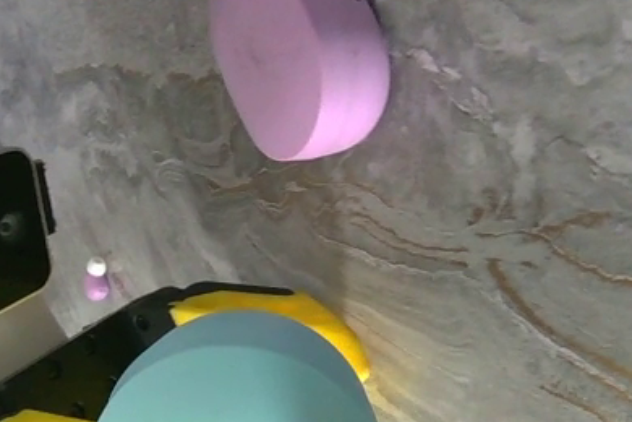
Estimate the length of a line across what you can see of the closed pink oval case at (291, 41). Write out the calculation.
Real size ≈ 4.4 cm
Edges: (219, 70), (373, 9)
Size in the image = √((373 − 219)² + (70 − 9)²) = 166 px
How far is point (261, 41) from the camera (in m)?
0.152
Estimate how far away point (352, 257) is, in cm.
18.5
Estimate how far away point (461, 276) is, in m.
0.151
